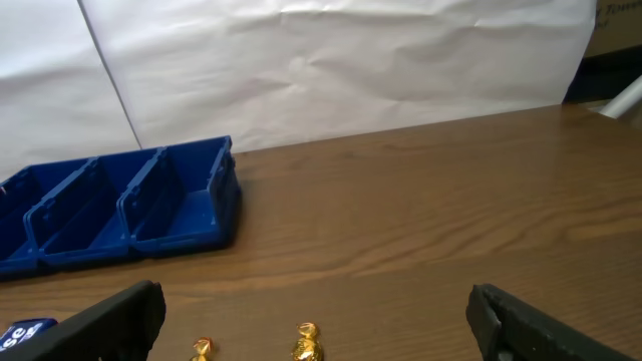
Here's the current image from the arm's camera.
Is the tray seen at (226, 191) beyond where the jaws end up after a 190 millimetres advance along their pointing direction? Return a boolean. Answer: True
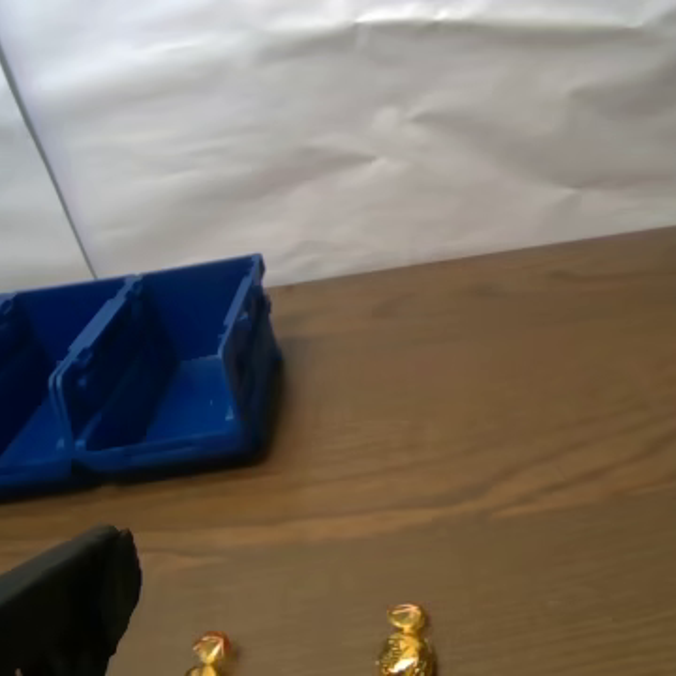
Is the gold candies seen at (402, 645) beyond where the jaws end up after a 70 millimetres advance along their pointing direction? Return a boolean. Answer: True
